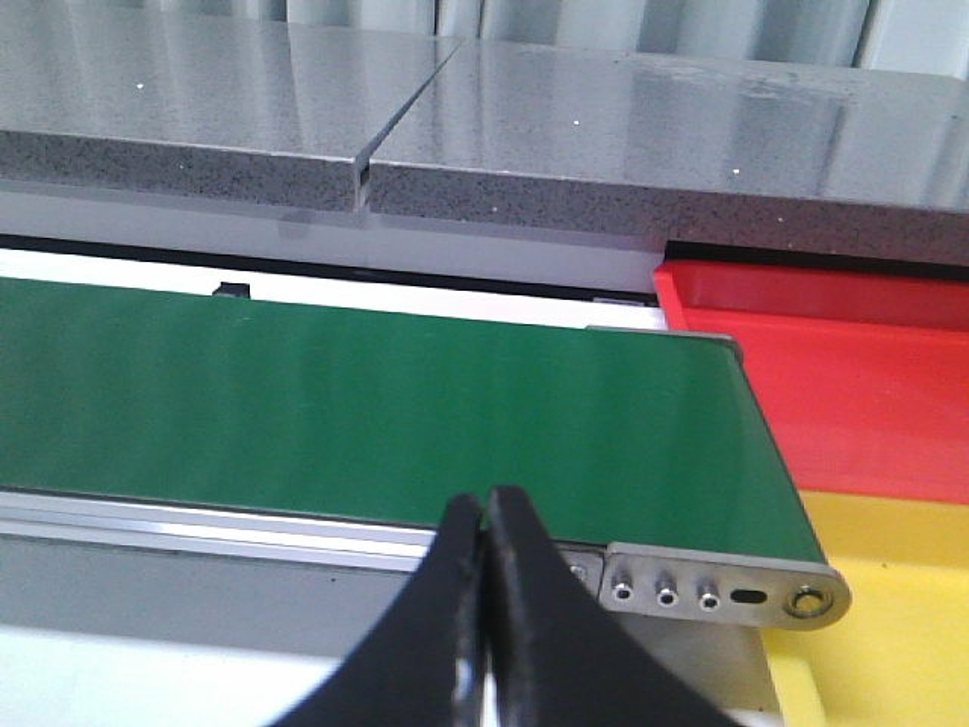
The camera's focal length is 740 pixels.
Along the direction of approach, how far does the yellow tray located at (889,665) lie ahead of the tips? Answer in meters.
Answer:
0.136 m
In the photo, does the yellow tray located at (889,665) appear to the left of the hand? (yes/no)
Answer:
no
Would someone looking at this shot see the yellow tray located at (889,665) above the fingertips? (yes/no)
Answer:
no
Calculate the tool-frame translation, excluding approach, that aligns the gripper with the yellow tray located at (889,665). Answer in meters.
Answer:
0.157 m to the right, then 0.151 m down
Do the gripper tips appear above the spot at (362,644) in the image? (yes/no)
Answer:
yes
